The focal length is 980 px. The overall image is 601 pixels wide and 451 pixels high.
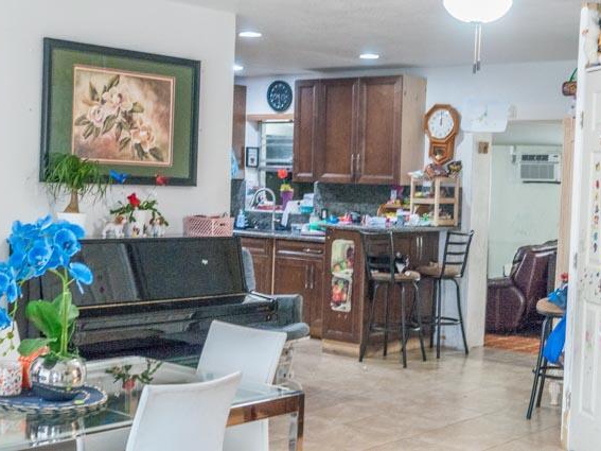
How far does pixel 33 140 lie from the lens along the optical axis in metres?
5.13

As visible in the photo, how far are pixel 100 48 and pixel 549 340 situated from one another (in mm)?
2983

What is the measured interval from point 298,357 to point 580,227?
305cm

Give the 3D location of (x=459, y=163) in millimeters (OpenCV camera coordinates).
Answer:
(1301, -503, 8020)

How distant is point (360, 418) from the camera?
5.70 metres

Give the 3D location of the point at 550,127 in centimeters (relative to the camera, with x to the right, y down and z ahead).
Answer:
(249, -97, 975)

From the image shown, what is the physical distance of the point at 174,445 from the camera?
9.08ft

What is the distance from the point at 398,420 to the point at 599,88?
218 cm

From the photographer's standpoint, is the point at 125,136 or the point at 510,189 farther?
the point at 510,189

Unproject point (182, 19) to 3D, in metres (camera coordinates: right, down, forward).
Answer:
(-0.70, -1.22, 5.81)

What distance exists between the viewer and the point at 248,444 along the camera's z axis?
11.9ft

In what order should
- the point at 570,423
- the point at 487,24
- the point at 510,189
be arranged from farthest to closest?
the point at 510,189 → the point at 487,24 → the point at 570,423

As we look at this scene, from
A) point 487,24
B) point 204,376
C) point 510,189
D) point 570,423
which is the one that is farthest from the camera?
point 510,189

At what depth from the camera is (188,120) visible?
5866 mm

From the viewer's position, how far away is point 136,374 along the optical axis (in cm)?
356

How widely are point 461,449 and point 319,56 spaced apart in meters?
3.78

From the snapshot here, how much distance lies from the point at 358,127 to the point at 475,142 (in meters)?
0.99

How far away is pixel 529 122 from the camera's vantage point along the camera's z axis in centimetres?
782

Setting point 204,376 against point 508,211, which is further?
point 508,211

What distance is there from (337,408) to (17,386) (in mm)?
3134

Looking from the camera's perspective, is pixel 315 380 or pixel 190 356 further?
pixel 315 380

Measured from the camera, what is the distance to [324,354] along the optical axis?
7702 millimetres

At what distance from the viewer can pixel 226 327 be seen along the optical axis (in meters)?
3.87
